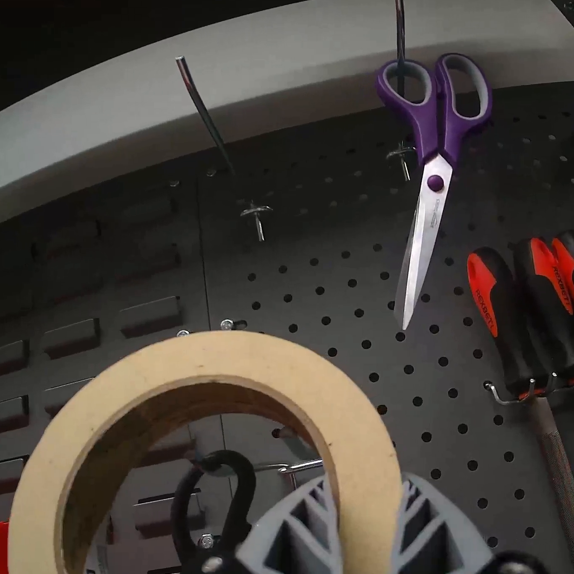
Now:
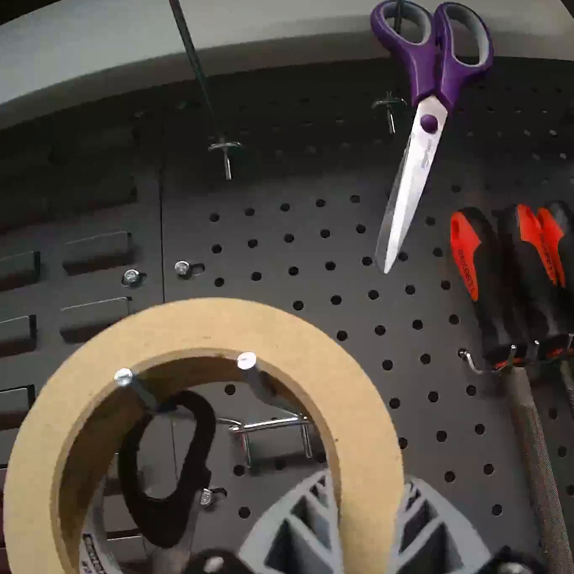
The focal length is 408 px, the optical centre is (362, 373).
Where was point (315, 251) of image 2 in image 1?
[344, 300]
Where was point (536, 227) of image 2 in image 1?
[549, 260]
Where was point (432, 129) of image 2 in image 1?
[439, 188]
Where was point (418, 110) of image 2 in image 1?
[424, 170]
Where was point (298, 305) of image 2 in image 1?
[332, 352]
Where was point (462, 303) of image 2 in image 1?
[484, 338]
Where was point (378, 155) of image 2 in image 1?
[395, 204]
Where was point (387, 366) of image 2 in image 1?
[417, 402]
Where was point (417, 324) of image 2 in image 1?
[443, 361]
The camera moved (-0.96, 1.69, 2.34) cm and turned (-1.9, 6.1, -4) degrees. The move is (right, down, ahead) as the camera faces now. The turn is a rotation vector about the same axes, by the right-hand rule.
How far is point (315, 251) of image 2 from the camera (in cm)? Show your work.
Match in image 1: (344, 300)
Lens distortion: small
Without the rotation = (344, 300) rotated by (1.9, -6.1, 4) degrees = (306, 283)
Parallax in y = 283 − 251 = 32 px
Pixels from centre = 283 − 373 = -90 px
Depth = (focal length × move down − pixels from centre × move ahead) / parallax = (408 × 1.69 − (-90) × 2.34) / 32 = (689.52 − (-210.6)) / 32 = 900.12 / 32 = 28.1 cm
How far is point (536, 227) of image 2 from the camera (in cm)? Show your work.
Match in image 1: (549, 260)
Lens distortion: too large to triangulate
Depth by eye ≈ 26.1 cm
